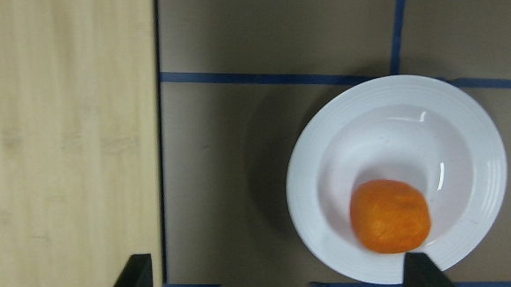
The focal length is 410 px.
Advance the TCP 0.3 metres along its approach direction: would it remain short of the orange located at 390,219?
no
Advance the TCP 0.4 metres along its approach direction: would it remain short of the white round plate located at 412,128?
no
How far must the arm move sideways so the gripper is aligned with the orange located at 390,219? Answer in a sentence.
The left/right gap between the gripper fingers and the orange located at 390,219 measures 4.9 inches right.
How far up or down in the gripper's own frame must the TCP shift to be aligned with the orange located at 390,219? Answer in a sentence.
The up/down move of the end effector in its own frame that lines it up with the orange located at 390,219 is 2.5 inches down.
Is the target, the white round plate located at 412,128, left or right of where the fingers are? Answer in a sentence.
To bring the tool in line with the white round plate located at 412,128, nudge it right.
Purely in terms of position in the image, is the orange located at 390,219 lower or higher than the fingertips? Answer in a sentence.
In the image, the orange located at 390,219 appears higher than the fingertips.
